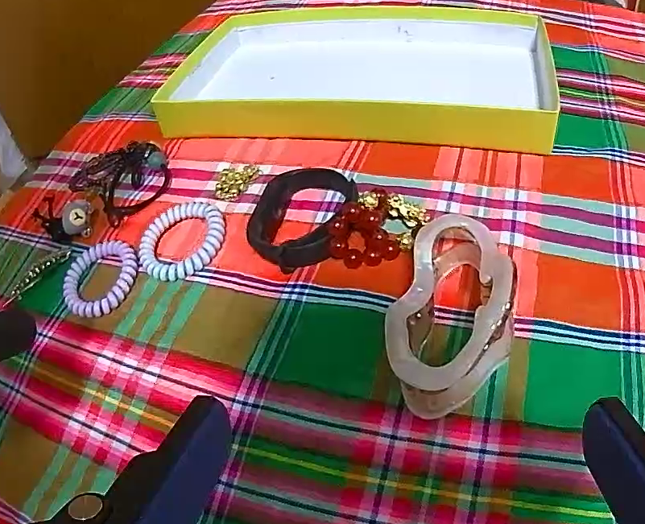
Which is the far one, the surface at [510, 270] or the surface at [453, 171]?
surface at [453, 171]
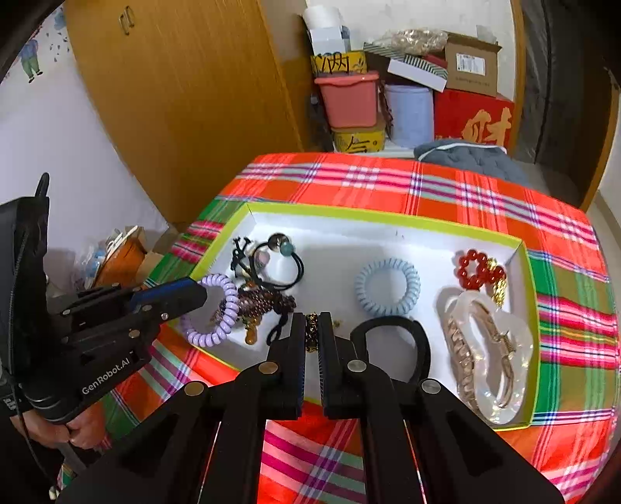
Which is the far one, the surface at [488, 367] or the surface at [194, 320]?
surface at [194, 320]
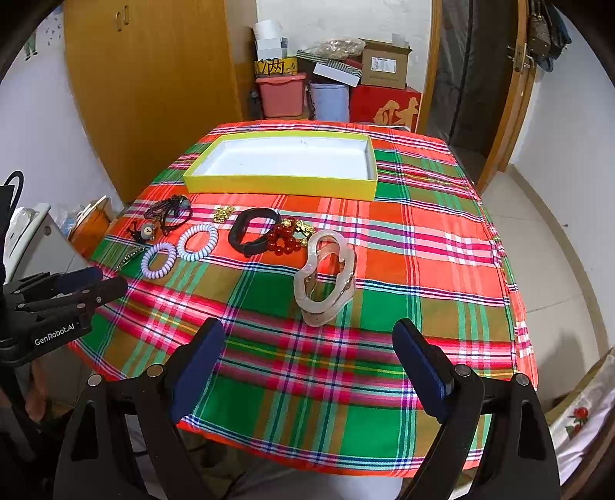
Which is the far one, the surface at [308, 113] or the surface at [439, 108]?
surface at [439, 108]
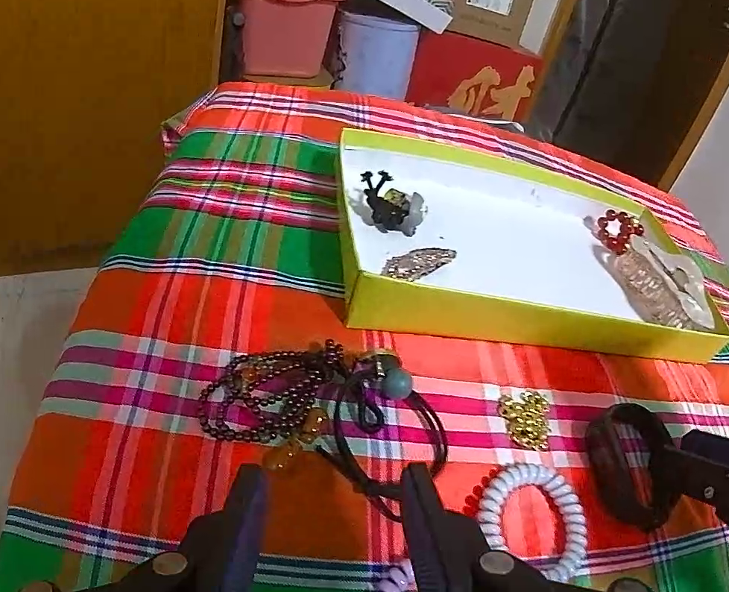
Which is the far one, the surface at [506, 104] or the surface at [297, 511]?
surface at [506, 104]
